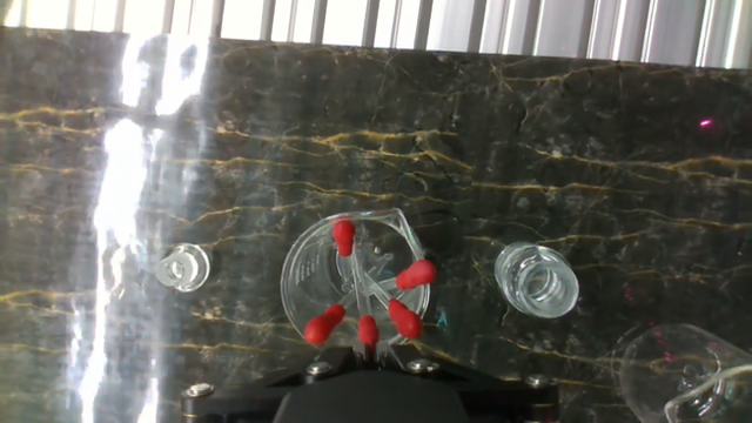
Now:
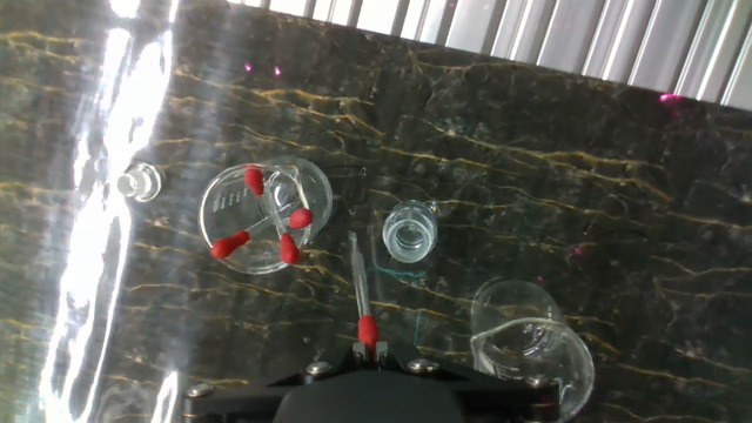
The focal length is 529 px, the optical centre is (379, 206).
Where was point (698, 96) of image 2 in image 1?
out of view
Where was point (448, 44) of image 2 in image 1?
[537, 52]
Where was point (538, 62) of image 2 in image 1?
[647, 59]
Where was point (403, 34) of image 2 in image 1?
[482, 49]
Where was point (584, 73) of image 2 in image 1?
[703, 64]
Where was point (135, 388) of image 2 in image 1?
out of view
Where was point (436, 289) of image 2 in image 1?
[567, 351]
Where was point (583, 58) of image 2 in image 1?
[697, 46]
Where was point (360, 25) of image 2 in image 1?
[430, 45]
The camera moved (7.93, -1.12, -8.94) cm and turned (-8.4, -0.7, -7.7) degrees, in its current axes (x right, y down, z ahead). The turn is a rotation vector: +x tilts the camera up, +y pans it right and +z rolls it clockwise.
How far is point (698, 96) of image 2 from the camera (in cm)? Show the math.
Same point in image 1: out of view, so can't triangulate
Depth: about 44.9 cm
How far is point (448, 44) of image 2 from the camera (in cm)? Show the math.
Same point in image 1: (537, 52)
Lens distortion: small
Corrected for the turn = (537, 52) rotated by (8.4, 0.7, 7.7) degrees = (578, -12)
Parallax in x = 578 - 448 = 130 px
Pixels from centre = 578 - 379 = 199 px
Depth = (focal length * move right - pixels from centre * move ahead) / parallax = (529 * 7.93 - 199 * (-8.94)) / 130 = (4194.97 - (-1779.06)) / 130 = 5974.03 / 130 = 46.0 cm
